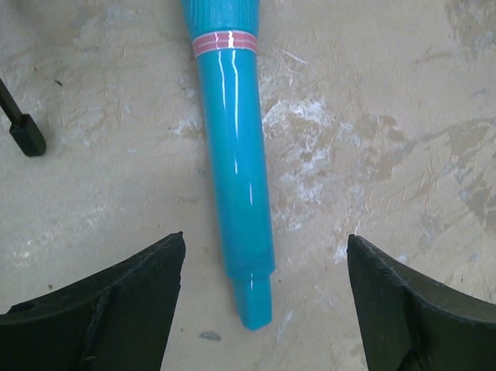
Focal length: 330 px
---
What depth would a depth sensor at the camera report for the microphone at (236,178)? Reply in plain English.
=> 19.2 centimeters or so.
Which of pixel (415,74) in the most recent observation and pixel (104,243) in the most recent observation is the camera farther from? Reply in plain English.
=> Pixel (415,74) in the most recent observation is the farther one.
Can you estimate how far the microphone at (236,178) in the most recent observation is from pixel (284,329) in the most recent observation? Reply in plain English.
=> I get 11.6 centimeters.
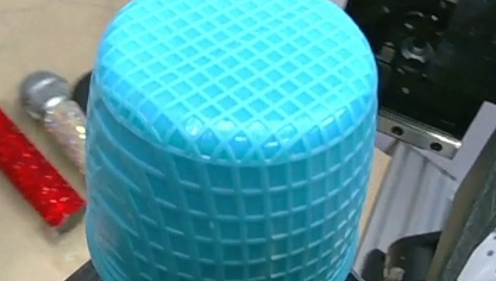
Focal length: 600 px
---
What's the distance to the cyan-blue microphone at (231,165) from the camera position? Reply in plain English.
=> About 6.8 centimeters from the camera.
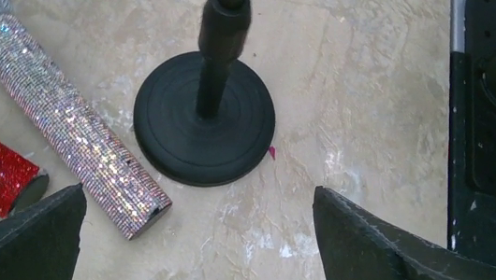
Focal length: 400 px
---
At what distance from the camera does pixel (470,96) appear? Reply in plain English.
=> 35.8 centimeters, roughly.
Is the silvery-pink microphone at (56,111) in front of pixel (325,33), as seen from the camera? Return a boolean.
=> true
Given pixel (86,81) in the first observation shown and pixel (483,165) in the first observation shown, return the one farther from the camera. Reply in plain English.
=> I think pixel (483,165) in the first observation shown.
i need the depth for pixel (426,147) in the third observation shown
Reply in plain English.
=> Maybe 34.5 centimeters.
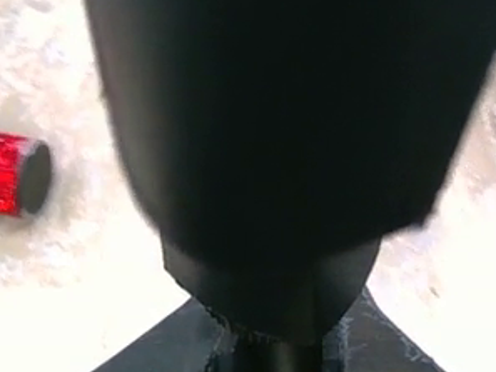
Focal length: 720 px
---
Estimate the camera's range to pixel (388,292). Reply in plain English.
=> It's 33.6 centimeters away.
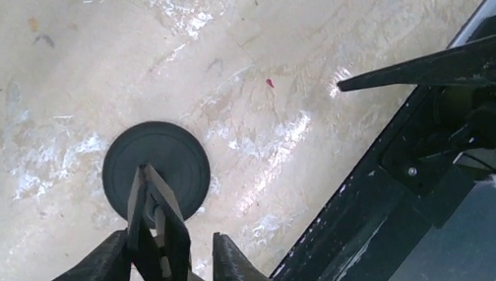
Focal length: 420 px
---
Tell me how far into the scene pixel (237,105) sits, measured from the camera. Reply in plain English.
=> I'd say 44.4 centimeters.
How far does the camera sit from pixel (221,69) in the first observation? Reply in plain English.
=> The camera is 18.5 centimeters from pixel (221,69) in the first observation.
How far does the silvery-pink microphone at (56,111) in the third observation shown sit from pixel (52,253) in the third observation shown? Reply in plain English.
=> My estimate is 17.2 centimeters.
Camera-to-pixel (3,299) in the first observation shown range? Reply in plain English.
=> I'd estimate 20.3 centimeters.
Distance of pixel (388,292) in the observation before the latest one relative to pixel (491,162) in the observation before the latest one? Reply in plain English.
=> Best guess: 9.6 centimeters.
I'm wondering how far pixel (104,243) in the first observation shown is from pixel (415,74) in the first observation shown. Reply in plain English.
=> Roughly 24.9 centimeters in a straight line.
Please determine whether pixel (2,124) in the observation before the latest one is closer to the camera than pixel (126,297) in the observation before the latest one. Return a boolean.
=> false
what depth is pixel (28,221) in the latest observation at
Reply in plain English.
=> Roughly 40.3 centimeters from the viewpoint.
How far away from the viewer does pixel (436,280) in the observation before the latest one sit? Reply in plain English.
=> Its depth is about 34.0 centimeters.
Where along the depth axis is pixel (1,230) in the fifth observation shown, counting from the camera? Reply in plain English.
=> Looks like 39.7 centimeters.
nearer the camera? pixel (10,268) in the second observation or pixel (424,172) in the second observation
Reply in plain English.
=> Pixel (10,268) in the second observation, by the look of it.
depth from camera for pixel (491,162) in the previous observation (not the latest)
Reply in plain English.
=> The depth is 37.2 centimeters.
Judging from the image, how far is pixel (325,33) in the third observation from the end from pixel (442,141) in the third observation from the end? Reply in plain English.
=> It's about 13.7 centimeters.
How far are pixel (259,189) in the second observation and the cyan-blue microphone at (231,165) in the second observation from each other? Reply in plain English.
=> Straight line: 0.5 centimeters.
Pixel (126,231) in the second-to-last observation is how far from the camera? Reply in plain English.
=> It's 36.5 centimeters away.
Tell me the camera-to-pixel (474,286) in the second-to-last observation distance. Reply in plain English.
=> Its depth is about 33.7 centimeters.
